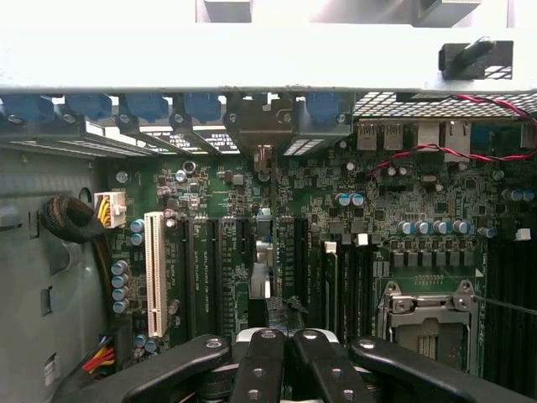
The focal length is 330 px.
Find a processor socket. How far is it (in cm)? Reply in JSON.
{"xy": [435, 325], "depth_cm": 24.2}
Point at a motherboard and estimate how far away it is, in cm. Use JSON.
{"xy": [366, 248], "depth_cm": 23.0}
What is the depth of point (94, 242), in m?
0.221
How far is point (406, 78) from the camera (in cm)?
8.5
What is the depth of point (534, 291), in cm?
24.3
